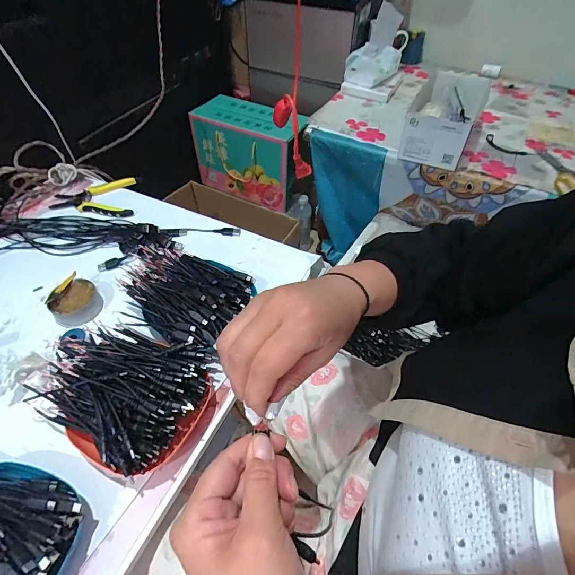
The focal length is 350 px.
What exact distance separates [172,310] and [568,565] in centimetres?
41.2

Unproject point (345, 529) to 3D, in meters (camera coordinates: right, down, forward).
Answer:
(0.061, 0.257, 0.368)

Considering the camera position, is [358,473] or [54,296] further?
[54,296]

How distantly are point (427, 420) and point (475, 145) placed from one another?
72.0cm

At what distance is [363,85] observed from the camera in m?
0.895

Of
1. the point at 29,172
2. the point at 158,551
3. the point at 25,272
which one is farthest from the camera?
the point at 29,172

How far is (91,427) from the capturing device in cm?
34.9

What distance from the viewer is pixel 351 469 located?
1.330ft

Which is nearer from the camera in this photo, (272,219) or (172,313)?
(172,313)

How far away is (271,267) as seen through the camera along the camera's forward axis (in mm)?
554

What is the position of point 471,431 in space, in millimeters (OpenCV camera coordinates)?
(126, 99, 238)

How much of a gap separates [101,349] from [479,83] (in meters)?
0.954

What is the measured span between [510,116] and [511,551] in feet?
3.137

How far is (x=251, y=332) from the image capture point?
227 millimetres

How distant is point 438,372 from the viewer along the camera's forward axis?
35.6cm

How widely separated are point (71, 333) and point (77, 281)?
87 mm

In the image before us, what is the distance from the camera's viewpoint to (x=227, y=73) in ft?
3.464

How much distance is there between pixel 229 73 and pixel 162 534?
3.772 feet

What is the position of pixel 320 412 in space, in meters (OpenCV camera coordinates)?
(0.046, 0.173, 0.479)

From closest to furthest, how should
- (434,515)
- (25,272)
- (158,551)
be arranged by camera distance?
(434,515), (158,551), (25,272)

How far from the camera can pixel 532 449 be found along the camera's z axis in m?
0.202

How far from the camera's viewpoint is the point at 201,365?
391mm

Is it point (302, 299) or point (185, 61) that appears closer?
point (302, 299)
